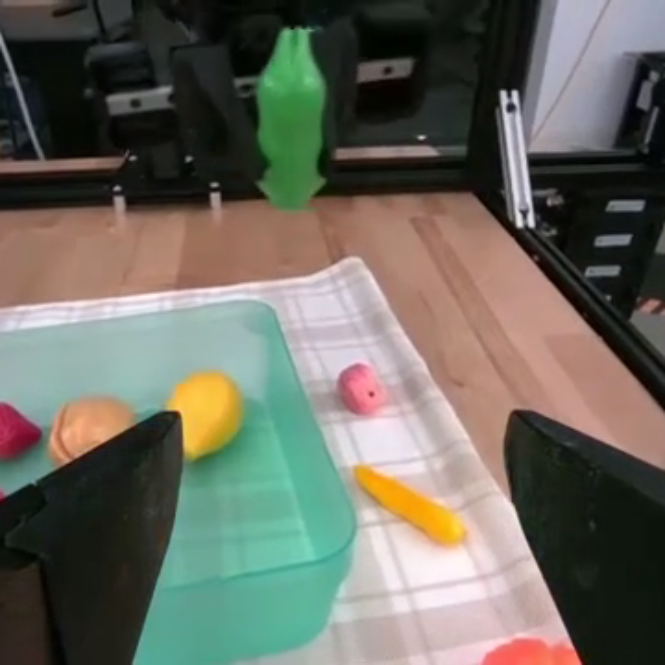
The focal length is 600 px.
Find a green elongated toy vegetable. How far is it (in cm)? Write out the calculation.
Pixel: (292, 89)
Opposite edges: (259, 119), (322, 119)
Span in the image = 322 - 259 = 63 px
Physical span: about 2.8 cm
Depth = focal length * physical span / span in the image = 600 * 2.8 / 63 = 26.7 cm
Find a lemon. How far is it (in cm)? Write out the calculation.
Pixel: (207, 398)
Opposite edges: (194, 376), (222, 448)
Span in the image = sqrt((222 - 194)^2 + (448 - 376)^2) = 77 px
Physical span: about 4.4 cm
Depth = focal length * physical span / span in the image = 600 * 4.4 / 77 = 34.3 cm
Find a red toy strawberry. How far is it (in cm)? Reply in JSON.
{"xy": [2, 435], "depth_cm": 33.1}
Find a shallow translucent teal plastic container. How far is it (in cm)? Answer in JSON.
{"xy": [261, 553], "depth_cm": 29.2}
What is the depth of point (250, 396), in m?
0.38
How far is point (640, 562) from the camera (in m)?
0.07
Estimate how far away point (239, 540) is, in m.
0.30
